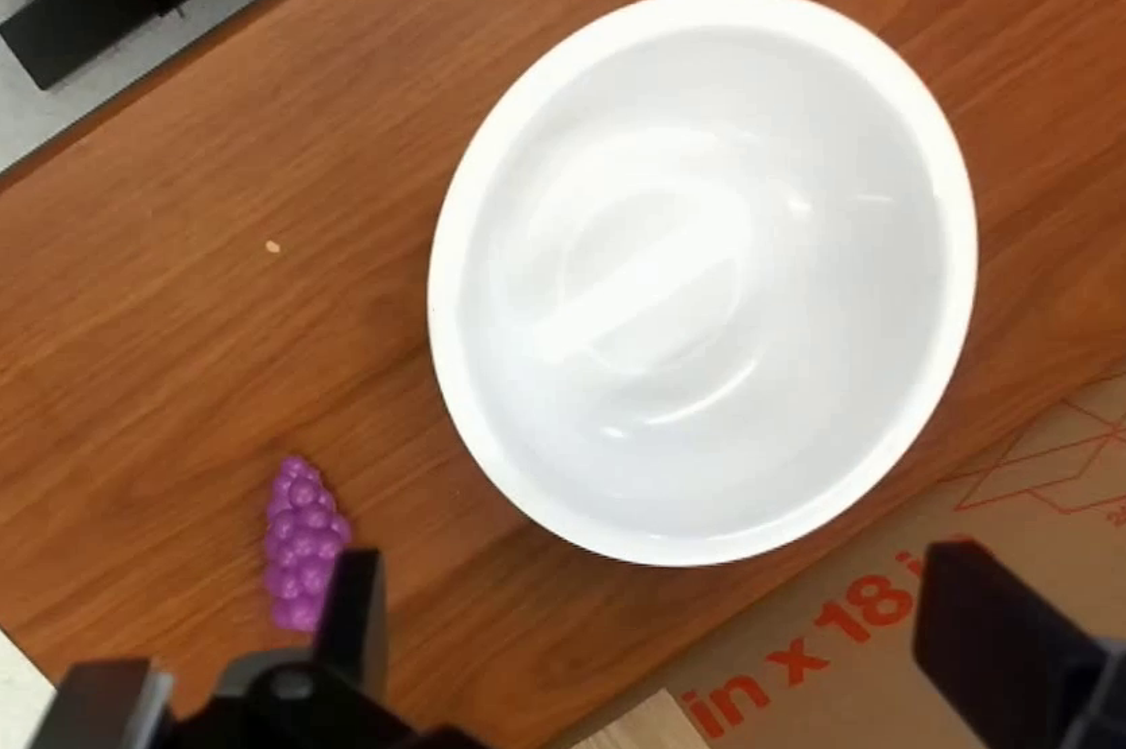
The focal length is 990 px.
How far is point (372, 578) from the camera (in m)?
0.144
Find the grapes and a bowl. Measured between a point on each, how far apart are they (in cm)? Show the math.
Grapes: pixel (302, 543), depth ≈ 39.7 cm
Bowl: pixel (700, 548), depth ≈ 38.2 cm
Gap in the image plane ≈ 15.6 cm
Depth gap = 39.7 - 38.2 = 1.5 cm
Straight-line distance = sqrt(gap in the image plane^2 + depth gap^2) = sqrt(15.6^2 + 1.5^2) = 15.7 cm
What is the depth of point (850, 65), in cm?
33.6
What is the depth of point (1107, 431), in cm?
45.4
